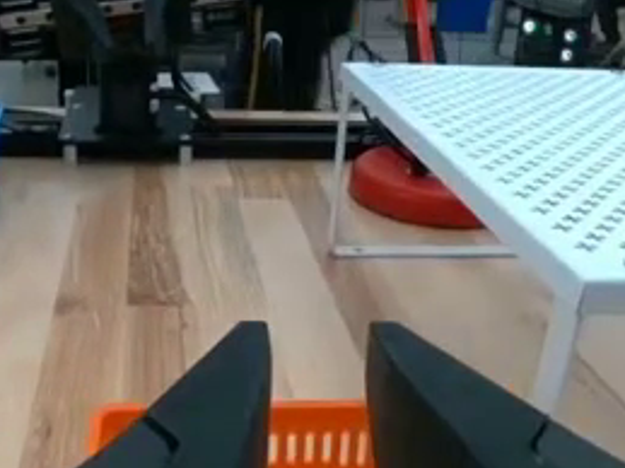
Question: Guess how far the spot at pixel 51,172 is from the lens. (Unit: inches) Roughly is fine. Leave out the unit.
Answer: 27

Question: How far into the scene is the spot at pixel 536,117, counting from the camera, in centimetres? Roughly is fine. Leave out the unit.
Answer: 43

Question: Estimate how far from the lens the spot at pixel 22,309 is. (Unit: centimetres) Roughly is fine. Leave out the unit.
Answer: 46

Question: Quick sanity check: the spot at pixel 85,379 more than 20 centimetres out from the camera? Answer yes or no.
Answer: Yes.

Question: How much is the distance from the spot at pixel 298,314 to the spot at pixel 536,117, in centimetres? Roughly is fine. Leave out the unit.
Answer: 18

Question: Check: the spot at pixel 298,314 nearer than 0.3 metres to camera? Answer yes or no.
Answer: No.

